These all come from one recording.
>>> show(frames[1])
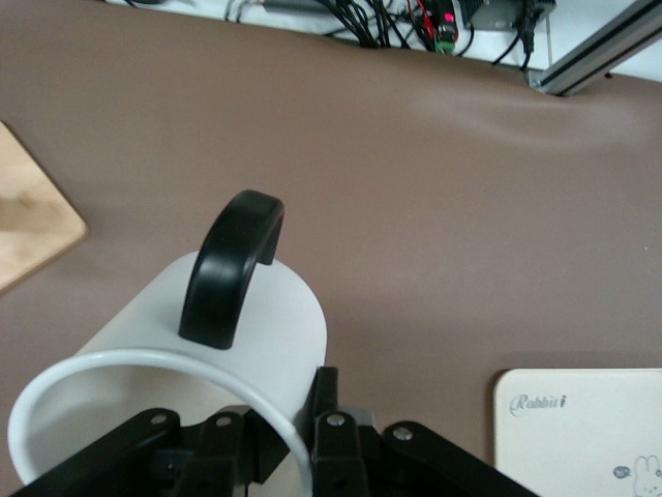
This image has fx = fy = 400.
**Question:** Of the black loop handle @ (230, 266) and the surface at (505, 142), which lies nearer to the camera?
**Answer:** The black loop handle @ (230, 266).

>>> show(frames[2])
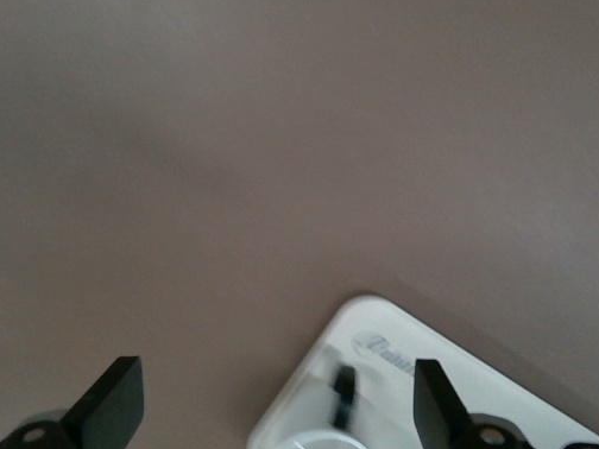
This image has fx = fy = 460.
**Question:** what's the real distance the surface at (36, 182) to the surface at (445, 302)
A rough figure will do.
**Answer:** 401 mm.

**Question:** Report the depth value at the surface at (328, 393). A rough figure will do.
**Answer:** 444 mm.

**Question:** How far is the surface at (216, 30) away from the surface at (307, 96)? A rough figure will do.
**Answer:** 98 mm.

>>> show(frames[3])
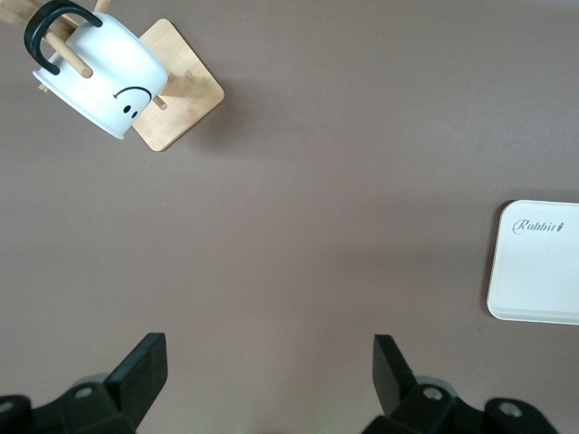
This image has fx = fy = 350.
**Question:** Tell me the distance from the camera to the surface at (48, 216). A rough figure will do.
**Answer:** 646 mm.

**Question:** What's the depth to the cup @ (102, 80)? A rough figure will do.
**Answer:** 321 mm.

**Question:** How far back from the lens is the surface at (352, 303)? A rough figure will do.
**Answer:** 653 mm.

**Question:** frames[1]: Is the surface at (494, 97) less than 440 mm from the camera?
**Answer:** Nope.

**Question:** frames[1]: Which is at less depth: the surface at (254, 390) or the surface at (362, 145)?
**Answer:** The surface at (254, 390).

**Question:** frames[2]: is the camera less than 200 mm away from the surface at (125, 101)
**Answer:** Nope.

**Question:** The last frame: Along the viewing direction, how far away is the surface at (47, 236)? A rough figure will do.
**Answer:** 653 mm.

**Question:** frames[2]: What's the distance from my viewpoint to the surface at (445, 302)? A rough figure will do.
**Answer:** 427 mm.

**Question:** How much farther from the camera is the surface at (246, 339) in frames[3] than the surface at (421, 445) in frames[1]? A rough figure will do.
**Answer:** 567 mm.

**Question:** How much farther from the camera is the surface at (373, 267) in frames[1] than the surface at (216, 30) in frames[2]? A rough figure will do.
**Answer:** 108 mm.

